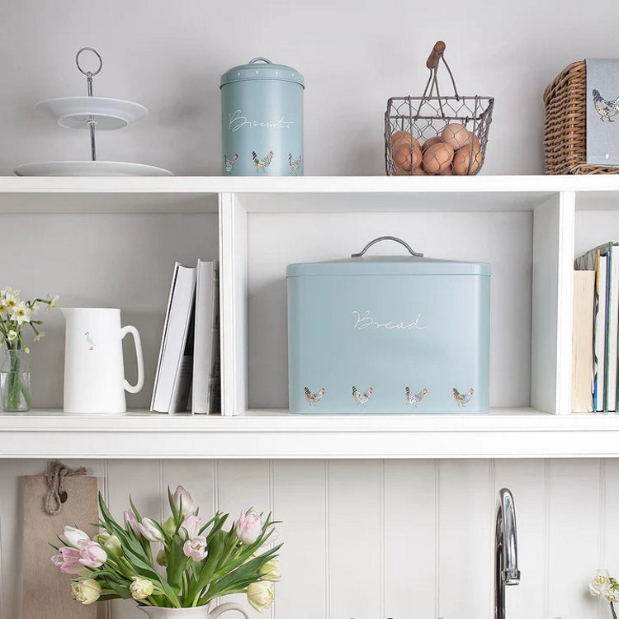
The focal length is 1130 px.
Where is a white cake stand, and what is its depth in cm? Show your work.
Position in the image: (90, 121)
Endpoints: (83, 176), (98, 54)
Size in the image = sqrt((98 - 83)^2 + (176 - 54)^2) = 123 px
Actual size ≈ 20.4 cm
Depth = focal length * actual size / size in the image = 1130 * 20.4 / 123 = 187.4 cm
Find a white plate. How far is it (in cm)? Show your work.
Position in the image: (88, 169)
Endpoints: (16, 167), (172, 174)
Size in the image = sqrt((172 - 16)^2 + (174 - 167)^2) = 156 px
Actual size ≈ 25.7 cm
Depth = focal length * actual size / size in the image = 1130 * 25.7 / 156 = 186.2 cm
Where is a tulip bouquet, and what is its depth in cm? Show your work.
Position in the image: (176, 557)
Endpoints: (52, 559), (275, 557)
Size in the image = sqrt((275 - 52)^2 + (559 - 557)^2) = 223 px
Actual size ≈ 36.5 cm
Depth = focal length * actual size / size in the image = 1130 * 36.5 / 223 = 185.0 cm
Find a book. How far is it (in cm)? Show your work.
Position in the image: (206, 339)
Endpoints: (203, 413), (208, 262)
Size in the image = sqrt((208 - 203)^2 + (413 - 262)^2) = 151 px
Actual size ≈ 25.2 cm
Depth = focal length * actual size / size in the image = 1130 * 25.2 / 151 = 188.6 cm
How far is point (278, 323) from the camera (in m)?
2.031
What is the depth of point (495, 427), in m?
1.824
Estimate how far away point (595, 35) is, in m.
2.019
